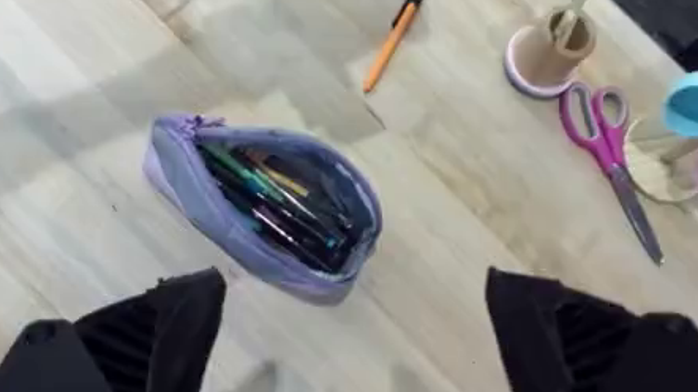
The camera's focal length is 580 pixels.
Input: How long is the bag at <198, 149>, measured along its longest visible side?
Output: 8.2 inches
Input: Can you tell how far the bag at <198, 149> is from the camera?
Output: 18.6 inches
